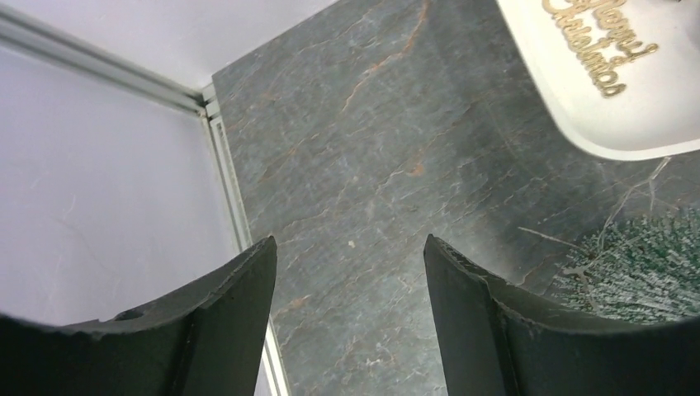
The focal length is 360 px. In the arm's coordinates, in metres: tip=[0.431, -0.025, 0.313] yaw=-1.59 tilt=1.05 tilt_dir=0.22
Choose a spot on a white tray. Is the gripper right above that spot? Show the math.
White tray: pixel (633, 125)
Spot straight below the gripper: (449, 242)
Offset right in the image ≈ 0.190 m
Offset up in the image ≈ 0.117 m
Image right, in the arm's axes = (cos(yaw), sin(yaw)) = (cos(-1.59), sin(-1.59)) = (-0.019, -1.000)
Image up, in the arm's axes = (-sin(yaw), cos(yaw)) = (1.000, -0.019)
Move = offset right · image right + offset up · image up = 0.190 · (-0.019, -1.000) + 0.117 · (1.000, -0.019) = (0.113, -0.192) m
Goal = tip + move = (0.431, -0.025) + (0.113, -0.192) = (0.544, -0.217) m
Distance to move = √(0.113² + (-0.192)²) = 0.223 m
Lined up (within 0.02 m)? 0.223 ≥ 0.02, so no
